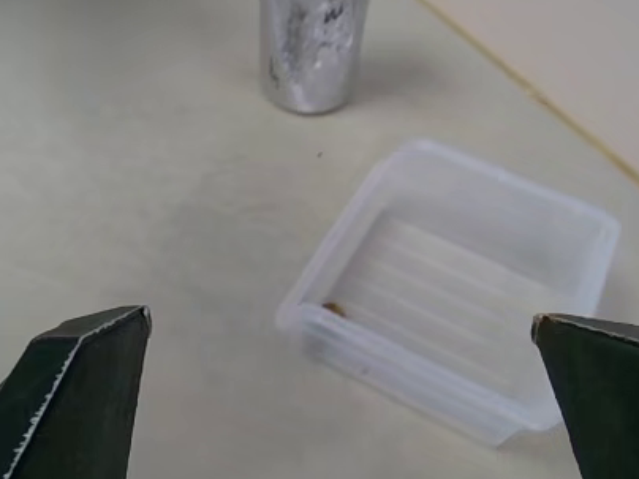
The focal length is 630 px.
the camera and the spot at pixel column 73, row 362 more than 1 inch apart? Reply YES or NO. YES.
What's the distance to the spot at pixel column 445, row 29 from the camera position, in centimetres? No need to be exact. Approx. 38 centimetres.
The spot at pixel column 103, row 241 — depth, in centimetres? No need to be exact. Approx. 28 centimetres.
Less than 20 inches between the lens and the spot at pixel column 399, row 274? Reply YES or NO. YES.
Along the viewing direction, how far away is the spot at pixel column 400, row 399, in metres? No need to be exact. Approx. 0.24 metres.
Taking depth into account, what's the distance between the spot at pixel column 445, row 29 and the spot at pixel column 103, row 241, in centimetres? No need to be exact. Approx. 24 centimetres.
